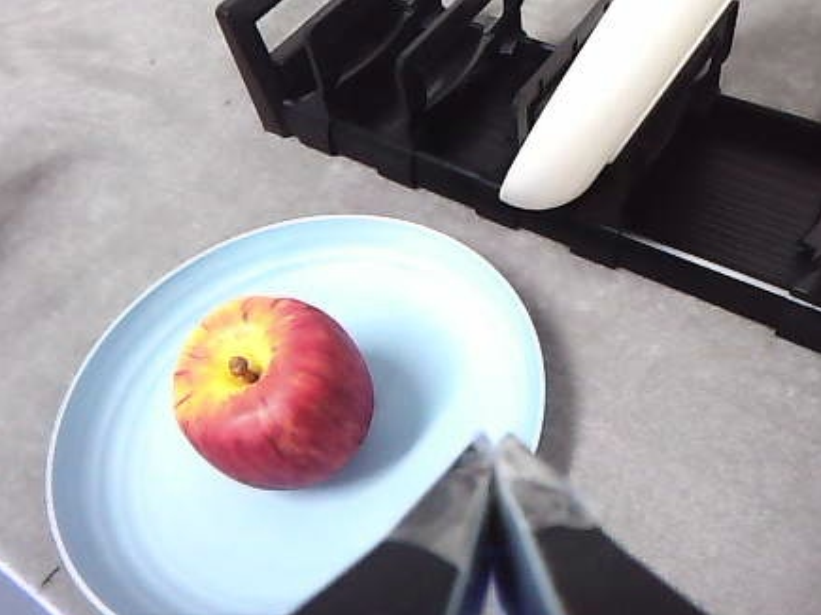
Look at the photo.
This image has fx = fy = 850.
i wonder if the apple at x=274, y=389 is wider than 200 millimeters
Return a boolean.
False

Need to know the nearer one: the blue plate at x=423, y=317 or the apple at x=274, y=389.
The apple.

